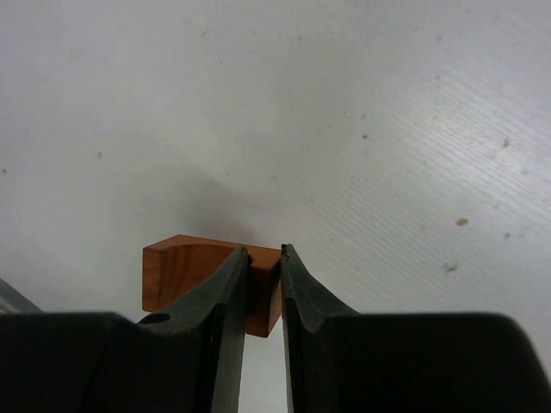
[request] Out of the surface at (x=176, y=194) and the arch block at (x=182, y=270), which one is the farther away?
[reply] the surface at (x=176, y=194)
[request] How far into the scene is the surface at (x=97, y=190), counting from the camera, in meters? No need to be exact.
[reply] about 0.21 meters
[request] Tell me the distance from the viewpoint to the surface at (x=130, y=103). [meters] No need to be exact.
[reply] about 0.20 meters
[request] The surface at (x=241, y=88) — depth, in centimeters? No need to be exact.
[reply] about 19 centimeters
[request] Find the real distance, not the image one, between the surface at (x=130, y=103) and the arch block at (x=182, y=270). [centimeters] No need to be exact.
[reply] about 11 centimeters
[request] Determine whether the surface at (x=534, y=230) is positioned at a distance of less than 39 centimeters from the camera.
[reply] yes
